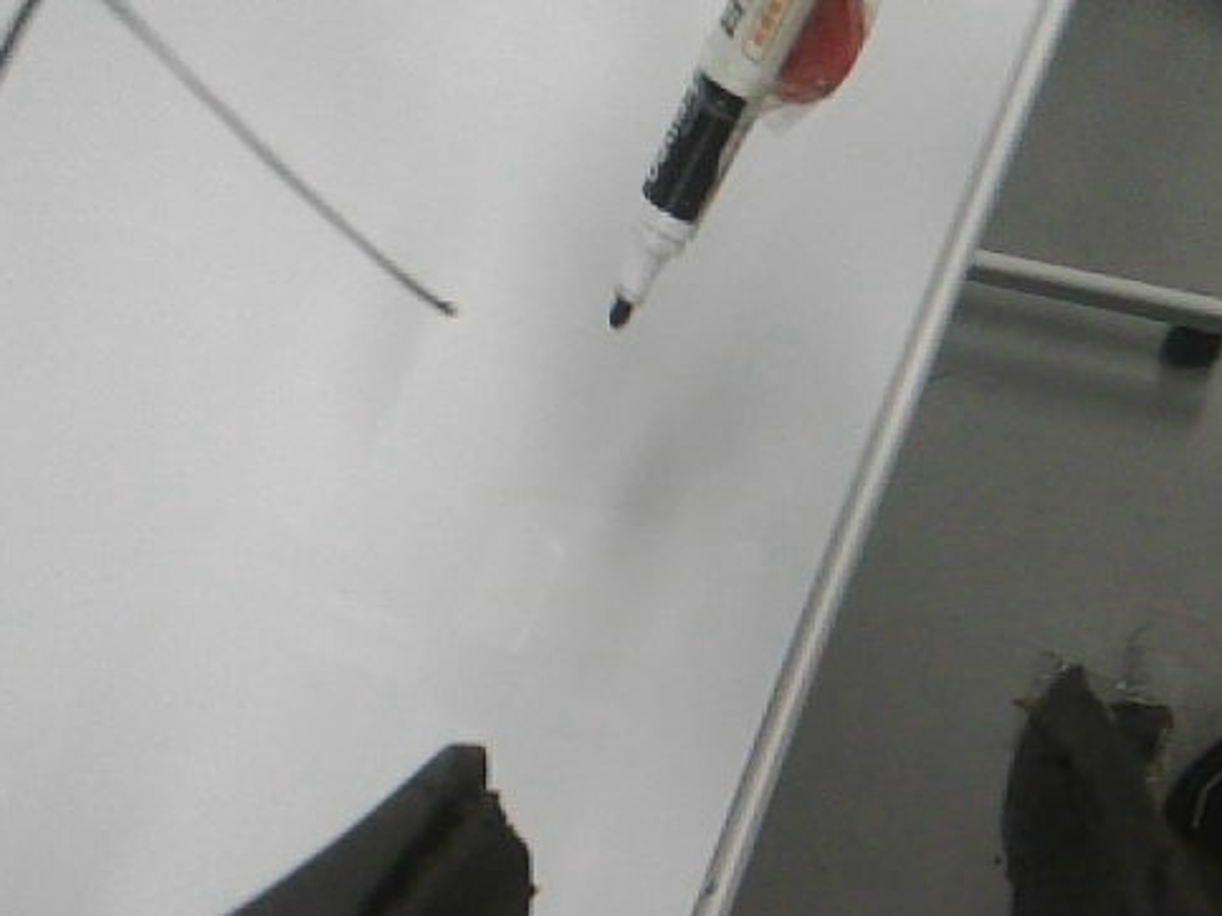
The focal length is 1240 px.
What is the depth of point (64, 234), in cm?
29.9
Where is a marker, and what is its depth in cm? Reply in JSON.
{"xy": [702, 163], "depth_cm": 25.7}
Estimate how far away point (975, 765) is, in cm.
115.9
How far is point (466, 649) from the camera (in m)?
0.381
